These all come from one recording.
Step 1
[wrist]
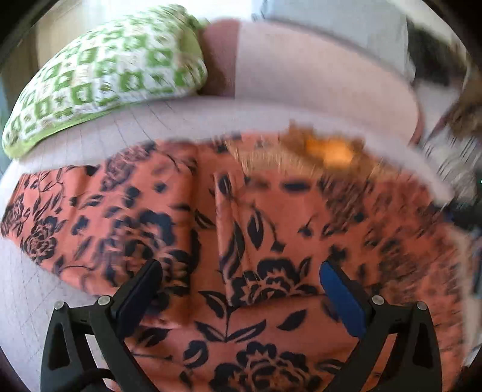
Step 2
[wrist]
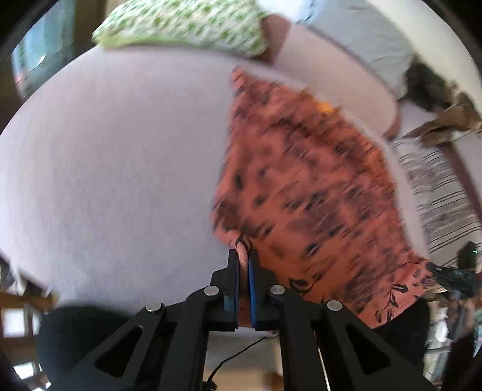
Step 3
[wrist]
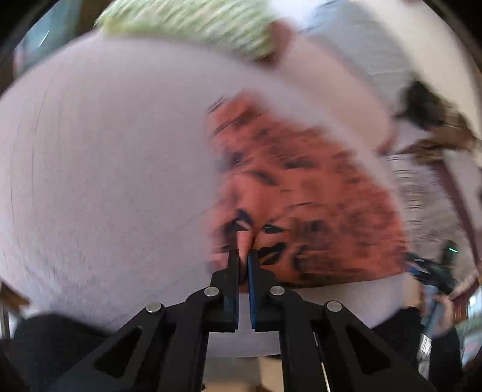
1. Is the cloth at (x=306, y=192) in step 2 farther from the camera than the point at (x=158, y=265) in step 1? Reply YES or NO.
YES.
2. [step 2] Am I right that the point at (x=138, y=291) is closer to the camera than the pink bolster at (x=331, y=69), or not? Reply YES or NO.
YES.
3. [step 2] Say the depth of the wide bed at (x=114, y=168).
Around 16.5 centimeters.
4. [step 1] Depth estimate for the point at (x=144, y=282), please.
Around 7.9 centimeters.
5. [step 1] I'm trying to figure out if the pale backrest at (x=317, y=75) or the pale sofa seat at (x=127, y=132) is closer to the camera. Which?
The pale sofa seat.
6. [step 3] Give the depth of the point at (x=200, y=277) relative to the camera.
Around 13.1 centimeters.
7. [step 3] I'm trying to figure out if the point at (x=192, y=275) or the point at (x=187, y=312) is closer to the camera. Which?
The point at (x=187, y=312).
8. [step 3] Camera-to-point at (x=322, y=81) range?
Around 50.4 centimeters.
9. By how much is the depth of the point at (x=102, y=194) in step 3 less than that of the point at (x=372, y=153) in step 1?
15.8 centimeters.
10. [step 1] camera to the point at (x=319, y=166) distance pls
Around 20.4 centimeters.
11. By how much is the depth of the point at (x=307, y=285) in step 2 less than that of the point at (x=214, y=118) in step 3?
3.1 centimeters.
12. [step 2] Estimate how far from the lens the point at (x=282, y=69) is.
Around 48.7 centimeters.
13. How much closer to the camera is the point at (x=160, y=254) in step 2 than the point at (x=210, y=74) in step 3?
10.8 centimeters.
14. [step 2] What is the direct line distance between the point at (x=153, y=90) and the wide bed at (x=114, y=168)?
Around 15.8 centimeters.
